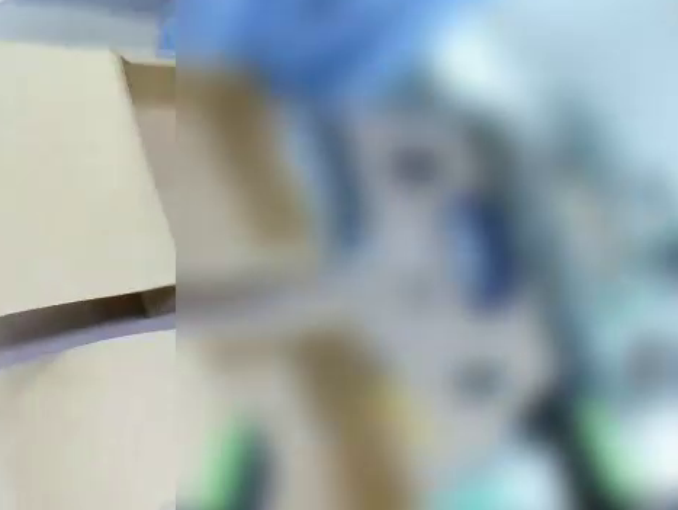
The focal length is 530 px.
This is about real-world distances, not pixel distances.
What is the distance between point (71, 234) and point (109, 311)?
110 mm

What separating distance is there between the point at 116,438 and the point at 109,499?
0.140 feet

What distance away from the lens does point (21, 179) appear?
1.092 feet

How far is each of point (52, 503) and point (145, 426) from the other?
88mm

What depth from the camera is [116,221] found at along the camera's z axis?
0.39 metres

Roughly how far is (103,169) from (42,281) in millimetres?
116

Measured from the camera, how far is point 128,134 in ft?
1.41

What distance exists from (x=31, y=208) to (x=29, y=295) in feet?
0.22

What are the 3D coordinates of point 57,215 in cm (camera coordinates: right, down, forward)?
(-20.6, -3.1, 34.8)

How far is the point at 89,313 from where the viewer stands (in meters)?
0.42

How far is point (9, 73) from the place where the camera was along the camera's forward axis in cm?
35.5

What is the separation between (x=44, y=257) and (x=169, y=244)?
112 millimetres

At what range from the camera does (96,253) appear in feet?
1.19

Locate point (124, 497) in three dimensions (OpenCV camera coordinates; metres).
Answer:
(-0.148, 0.159, 0.308)

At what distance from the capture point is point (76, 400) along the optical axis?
12.55 inches

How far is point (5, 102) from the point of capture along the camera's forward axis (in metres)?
0.34

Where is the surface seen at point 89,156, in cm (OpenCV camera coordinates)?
(-20.2, -8.1, 38.9)

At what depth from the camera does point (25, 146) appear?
0.35m
